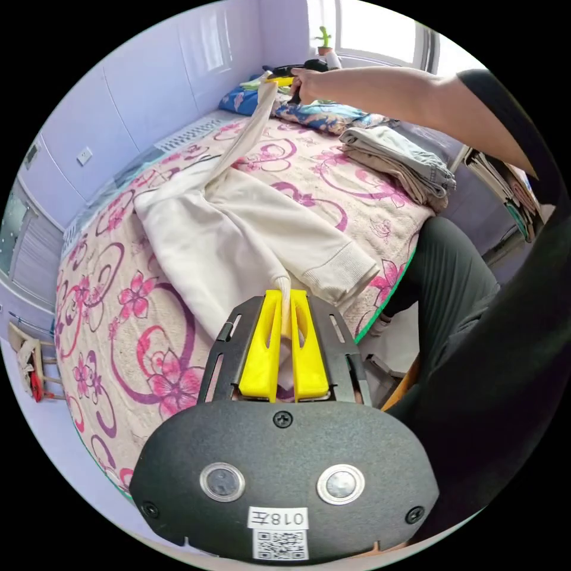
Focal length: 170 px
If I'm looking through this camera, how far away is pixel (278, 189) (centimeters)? 43.2 centimetres
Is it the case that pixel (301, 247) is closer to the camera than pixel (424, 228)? Yep
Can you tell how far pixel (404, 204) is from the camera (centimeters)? 40.9 centimetres
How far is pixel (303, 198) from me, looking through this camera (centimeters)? 41.7 centimetres
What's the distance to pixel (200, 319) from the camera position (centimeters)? 26.9 centimetres
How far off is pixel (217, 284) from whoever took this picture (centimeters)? 29.9 centimetres
